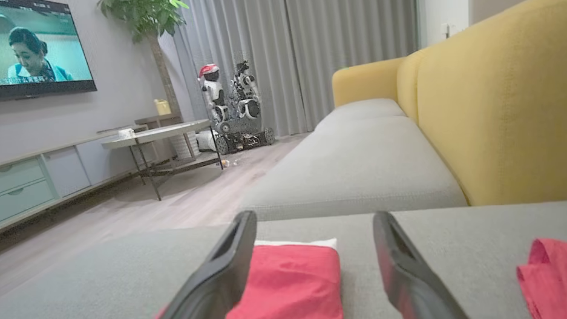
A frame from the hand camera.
distance from camera to pixel [154, 206] (meters): 2.1
farther of pixel [176, 106] and pixel [434, 21]: pixel [176, 106]
distance from camera to pixel [272, 48] (meters): 3.9
pixel [109, 145] depth (from camera) (meters): 2.3
estimated 3D distance, pixel [265, 151] to pixel [176, 106] (meters): 1.1
deeper of pixel [428, 11] and pixel [265, 151]: pixel [265, 151]
